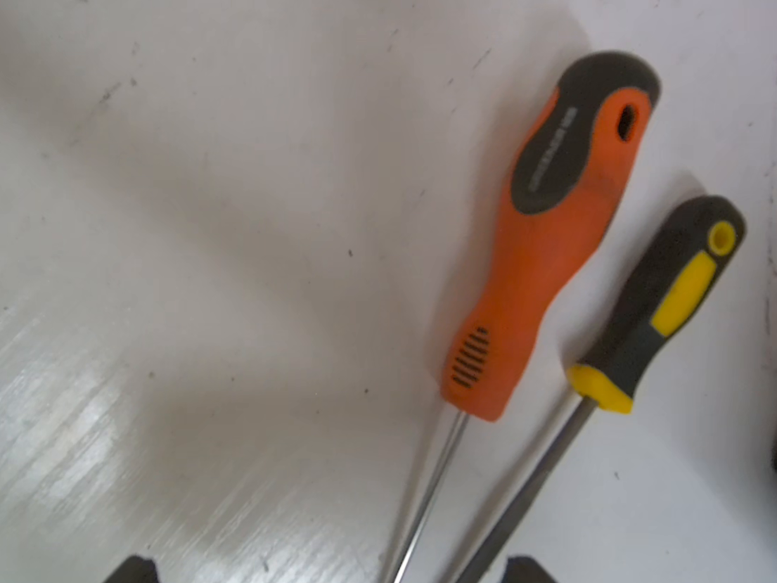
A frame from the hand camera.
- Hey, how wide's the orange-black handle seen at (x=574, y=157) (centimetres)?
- Roughly 2.2 cm
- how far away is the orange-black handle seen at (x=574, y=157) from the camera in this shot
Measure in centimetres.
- Roughly 10.3 cm
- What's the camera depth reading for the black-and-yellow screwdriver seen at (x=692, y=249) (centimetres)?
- Roughly 12.1 cm
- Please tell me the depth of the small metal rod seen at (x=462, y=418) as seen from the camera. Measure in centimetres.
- Roughly 12.5 cm
